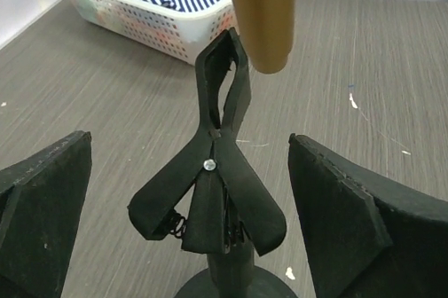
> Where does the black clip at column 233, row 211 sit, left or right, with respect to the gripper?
Right
